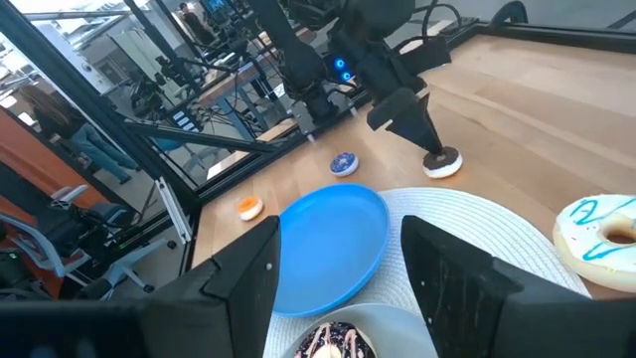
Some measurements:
Q1. Split the photo with one vertical cut so the chocolate donut seen at (336,339) and the white donut seen at (599,217) land in different parts: is the white donut seen at (599,217) in the left or right part?
A1. Right

Q2. If a scanner moves across this frame right to left, which of the white donut seen at (599,217) or the chocolate donut seen at (336,339) gets scanned earlier?
A2. The white donut

